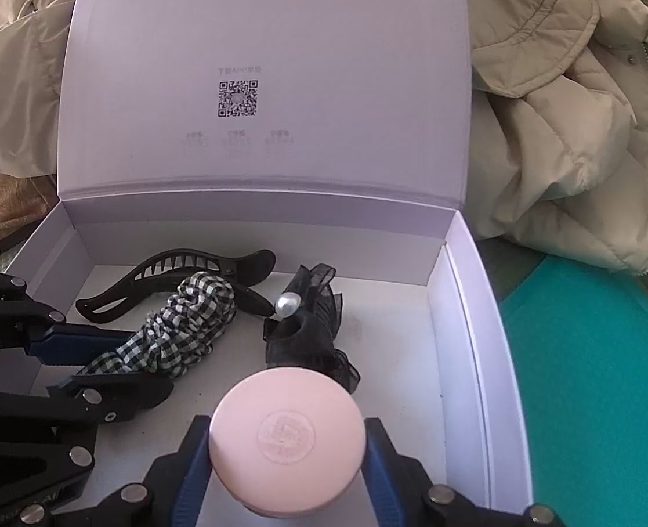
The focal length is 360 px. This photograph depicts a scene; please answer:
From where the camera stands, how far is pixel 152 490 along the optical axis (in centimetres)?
6.6

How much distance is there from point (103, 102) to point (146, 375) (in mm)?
148

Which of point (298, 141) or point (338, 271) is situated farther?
point (338, 271)

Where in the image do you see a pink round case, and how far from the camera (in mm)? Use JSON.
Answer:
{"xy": [288, 440], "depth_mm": 97}

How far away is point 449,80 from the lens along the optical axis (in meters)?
0.153

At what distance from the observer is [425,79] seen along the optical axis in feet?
0.503

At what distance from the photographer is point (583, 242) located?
0.218 meters

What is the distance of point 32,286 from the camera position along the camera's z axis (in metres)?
0.144

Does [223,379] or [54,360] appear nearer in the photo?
[54,360]

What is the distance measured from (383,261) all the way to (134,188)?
0.457 feet

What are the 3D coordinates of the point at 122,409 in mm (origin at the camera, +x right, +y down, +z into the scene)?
(-78, 54, 113)

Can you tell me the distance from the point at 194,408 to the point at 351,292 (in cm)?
10.3

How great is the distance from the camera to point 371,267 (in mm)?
197

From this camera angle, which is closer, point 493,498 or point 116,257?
point 493,498

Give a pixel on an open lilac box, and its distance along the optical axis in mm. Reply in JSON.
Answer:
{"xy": [473, 300], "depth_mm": 141}

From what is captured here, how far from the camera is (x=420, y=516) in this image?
66mm

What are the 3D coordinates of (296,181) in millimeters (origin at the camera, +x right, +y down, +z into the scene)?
(-13, -39, 167)

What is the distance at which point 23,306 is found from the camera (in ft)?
0.345

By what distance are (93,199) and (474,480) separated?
0.227 metres
